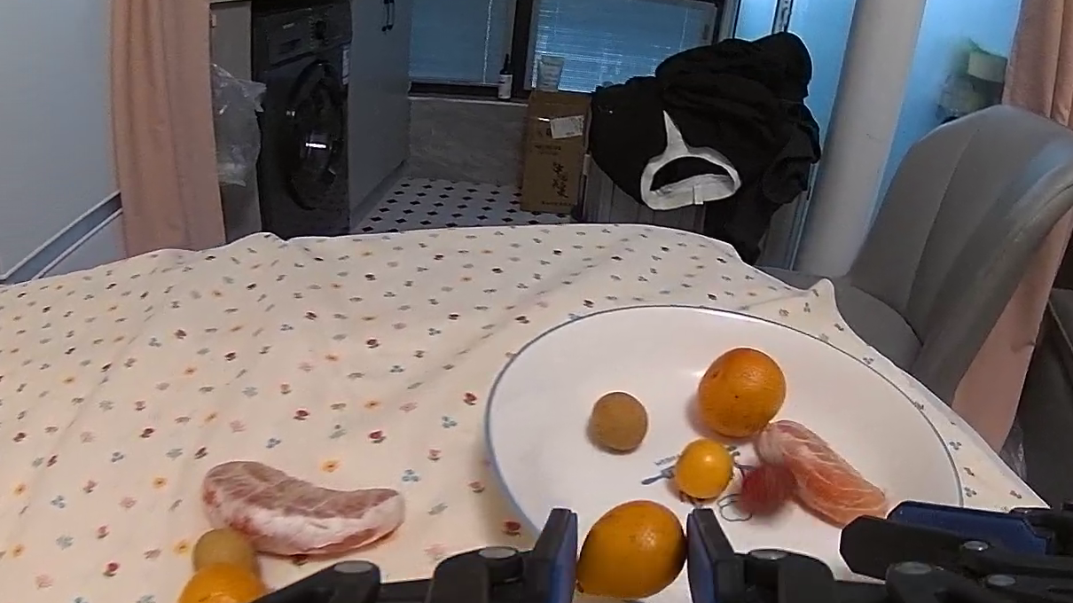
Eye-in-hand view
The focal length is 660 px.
Which of the small round orange citrus fruit at pixel column 634, row 550 or the small greenish-brown fruit at pixel column 620, row 418 has the larger y coordinate if y increases upward in the image? Answer: The small greenish-brown fruit
If you scatter-plot the objects' pixel coordinates on matplotlib's default y-up axes without inverting them, which of the small round orange citrus fruit at pixel column 634, row 550 or the small greenish-brown fruit at pixel column 620, row 418 is plotted higher? Answer: The small round orange citrus fruit
Would the small round orange citrus fruit at pixel column 634, row 550 lead if the small greenish-brown fruit at pixel column 620, row 418 and the small round orange citrus fruit at pixel column 634, row 550 got reeled in toward the camera together? Answer: Yes
